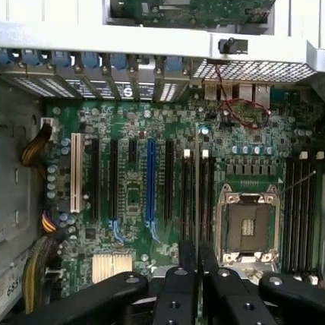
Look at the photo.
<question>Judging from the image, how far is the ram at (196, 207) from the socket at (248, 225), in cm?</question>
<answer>6.7 cm</answer>
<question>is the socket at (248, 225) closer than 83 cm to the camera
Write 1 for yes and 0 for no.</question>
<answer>1</answer>
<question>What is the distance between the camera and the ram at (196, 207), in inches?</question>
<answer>13.6 in</answer>
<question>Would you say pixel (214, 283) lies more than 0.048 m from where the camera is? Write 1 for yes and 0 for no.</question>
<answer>1</answer>
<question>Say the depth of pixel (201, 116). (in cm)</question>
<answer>34.7 cm</answer>
